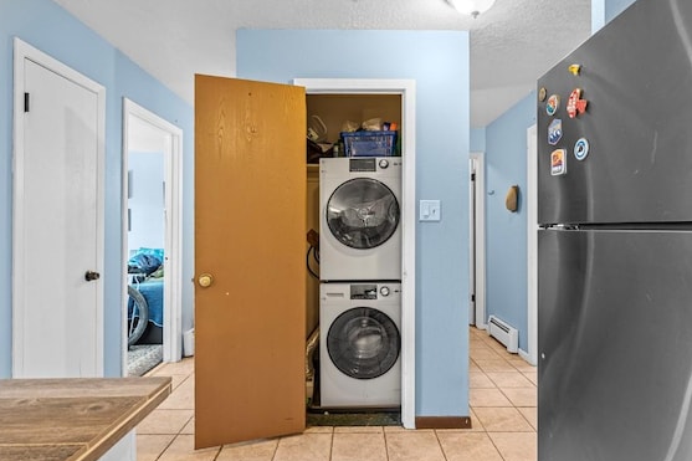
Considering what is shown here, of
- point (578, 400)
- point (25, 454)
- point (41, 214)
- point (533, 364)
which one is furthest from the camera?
point (533, 364)

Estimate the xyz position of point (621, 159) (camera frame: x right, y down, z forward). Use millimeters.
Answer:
(565, -145, 779)

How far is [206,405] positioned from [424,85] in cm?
233

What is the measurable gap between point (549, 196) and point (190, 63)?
293 centimetres

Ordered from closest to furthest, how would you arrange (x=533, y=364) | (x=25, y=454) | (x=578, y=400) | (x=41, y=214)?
(x=25, y=454) < (x=578, y=400) < (x=41, y=214) < (x=533, y=364)

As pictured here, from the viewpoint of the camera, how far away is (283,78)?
250cm

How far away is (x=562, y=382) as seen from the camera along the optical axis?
98cm

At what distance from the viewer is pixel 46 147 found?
7.28 ft

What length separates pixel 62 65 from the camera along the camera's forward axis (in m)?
2.33

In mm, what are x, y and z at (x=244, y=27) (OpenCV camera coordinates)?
(-642, -1283, 2498)

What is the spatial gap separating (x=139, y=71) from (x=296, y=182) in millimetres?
1898

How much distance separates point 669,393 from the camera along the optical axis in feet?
2.17

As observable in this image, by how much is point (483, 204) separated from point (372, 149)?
8.41 ft

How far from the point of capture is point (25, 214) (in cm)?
210

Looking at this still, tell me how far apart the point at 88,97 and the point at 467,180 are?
250cm

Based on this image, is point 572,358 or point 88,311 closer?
point 572,358

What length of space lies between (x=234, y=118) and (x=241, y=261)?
2.67 feet

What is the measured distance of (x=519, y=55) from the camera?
281 centimetres

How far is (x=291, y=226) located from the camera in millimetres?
2301

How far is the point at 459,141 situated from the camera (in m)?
2.48

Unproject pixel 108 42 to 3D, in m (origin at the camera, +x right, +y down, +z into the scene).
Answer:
(-1.65, -1.31, 2.77)

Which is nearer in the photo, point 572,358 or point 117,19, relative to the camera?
point 572,358

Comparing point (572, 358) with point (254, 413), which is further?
point (254, 413)
